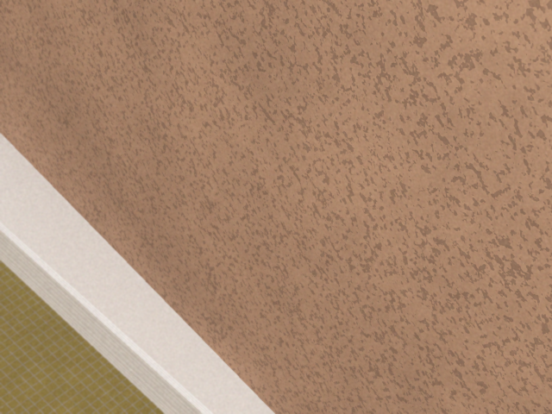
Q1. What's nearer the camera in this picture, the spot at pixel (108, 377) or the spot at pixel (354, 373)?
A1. the spot at pixel (354, 373)

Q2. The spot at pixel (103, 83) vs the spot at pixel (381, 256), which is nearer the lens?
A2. the spot at pixel (381, 256)

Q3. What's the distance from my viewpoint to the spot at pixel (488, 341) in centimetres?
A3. approx. 24.6 cm

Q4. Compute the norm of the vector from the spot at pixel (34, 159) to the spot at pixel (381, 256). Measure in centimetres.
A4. approx. 24.8 cm

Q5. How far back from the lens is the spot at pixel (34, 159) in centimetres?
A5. approx. 47.1 cm

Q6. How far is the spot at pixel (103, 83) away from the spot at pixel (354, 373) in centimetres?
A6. approx. 13.6 cm

